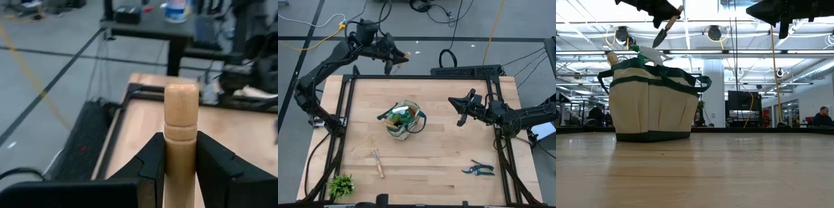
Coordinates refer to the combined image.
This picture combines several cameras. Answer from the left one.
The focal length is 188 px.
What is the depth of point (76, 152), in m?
0.555
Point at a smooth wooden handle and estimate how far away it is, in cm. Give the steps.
Position in the image: (180, 136)
Opposite edges: (165, 145), (195, 146)
Size in pixels = √((195 - 165)² + (146 - 145)²) = 30 px
True size ≈ 1.4 cm
Depth = focal length · true size / size in pixels = 188 · 1.4 / 30 = 8.8 cm
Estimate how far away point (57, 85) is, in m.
2.118
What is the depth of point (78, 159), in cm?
54.0
